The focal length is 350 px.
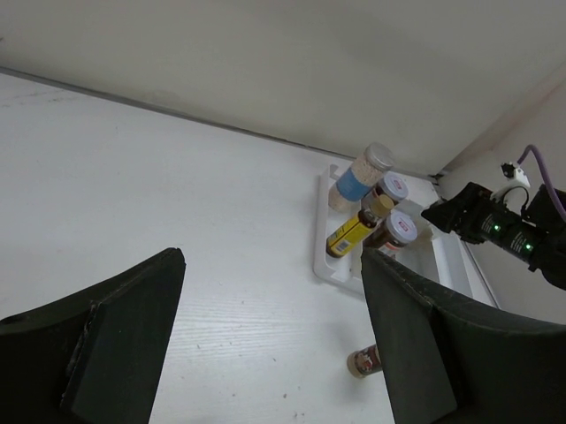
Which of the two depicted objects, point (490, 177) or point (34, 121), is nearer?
point (34, 121)

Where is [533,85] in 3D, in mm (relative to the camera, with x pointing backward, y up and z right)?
(-786, 303, 570)

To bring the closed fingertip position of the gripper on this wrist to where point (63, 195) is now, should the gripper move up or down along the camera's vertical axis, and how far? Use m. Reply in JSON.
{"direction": "up", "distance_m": 0.045}

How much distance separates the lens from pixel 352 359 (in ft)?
1.706

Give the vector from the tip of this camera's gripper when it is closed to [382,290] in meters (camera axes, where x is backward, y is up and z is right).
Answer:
(0.031, -0.009, 0.039)

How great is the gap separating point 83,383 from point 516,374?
83 mm

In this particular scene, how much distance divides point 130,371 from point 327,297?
0.500m

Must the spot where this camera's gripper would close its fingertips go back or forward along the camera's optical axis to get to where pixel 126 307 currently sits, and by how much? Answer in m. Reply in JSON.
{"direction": "back", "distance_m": 0.056}

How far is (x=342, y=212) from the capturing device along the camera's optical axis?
2.305 ft

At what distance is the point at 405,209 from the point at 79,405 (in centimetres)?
80.0

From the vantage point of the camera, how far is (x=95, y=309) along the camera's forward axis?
3.17 inches

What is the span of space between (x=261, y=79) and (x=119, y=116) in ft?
0.841

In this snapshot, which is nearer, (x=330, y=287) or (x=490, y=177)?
(x=330, y=287)

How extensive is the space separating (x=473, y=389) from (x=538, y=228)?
0.562 meters

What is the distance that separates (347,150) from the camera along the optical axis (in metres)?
0.849

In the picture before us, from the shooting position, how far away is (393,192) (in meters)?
0.663

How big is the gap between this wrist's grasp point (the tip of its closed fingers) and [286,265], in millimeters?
426

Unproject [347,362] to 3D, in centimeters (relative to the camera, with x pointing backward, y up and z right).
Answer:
(-52.2, -22.1, 9.3)

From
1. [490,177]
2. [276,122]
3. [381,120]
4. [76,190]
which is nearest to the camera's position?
[76,190]

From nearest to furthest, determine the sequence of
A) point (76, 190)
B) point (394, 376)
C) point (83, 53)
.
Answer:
point (394, 376), point (76, 190), point (83, 53)

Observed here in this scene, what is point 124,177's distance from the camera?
1.699 feet

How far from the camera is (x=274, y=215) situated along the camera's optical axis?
619 mm

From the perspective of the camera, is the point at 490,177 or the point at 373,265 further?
the point at 490,177

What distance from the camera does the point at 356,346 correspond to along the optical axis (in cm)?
54.7

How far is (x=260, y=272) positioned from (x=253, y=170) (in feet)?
0.691

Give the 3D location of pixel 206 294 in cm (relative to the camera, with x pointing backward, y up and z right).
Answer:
(-47.7, -10.7, -10.9)

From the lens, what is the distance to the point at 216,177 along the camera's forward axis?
60.3cm
